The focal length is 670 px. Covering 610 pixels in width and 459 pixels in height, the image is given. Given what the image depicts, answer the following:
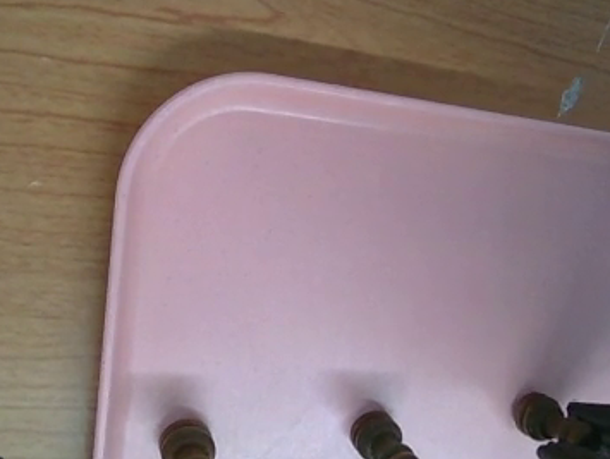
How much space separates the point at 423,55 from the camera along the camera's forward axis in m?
0.20

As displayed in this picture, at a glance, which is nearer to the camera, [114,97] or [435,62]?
[114,97]

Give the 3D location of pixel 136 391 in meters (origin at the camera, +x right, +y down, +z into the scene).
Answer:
(-0.048, 0.046, 0.188)

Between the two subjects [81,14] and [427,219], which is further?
[427,219]

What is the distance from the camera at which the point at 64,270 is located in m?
0.18

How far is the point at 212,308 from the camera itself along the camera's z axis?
191 mm

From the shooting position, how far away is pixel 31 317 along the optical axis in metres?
0.18

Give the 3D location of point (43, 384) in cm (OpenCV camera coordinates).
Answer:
(-7.3, 4.3, 18.3)

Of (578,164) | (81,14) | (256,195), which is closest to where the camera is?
(81,14)

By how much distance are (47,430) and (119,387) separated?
25 mm

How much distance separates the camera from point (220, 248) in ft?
0.62

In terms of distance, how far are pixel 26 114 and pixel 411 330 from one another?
5.05 inches

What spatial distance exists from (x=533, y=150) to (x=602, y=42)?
0.04 metres

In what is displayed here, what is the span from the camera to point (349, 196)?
197mm

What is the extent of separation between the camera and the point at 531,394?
23.2cm

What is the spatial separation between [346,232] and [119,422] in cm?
8.5

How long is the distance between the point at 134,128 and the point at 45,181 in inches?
1.06

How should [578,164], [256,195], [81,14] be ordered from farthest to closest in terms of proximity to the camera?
[578,164] → [256,195] → [81,14]

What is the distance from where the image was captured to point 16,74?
0.17 m

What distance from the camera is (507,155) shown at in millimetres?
210

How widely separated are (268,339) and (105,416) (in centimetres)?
5.1

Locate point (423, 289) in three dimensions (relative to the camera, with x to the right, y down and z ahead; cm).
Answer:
(3.7, 1.9, 21.1)
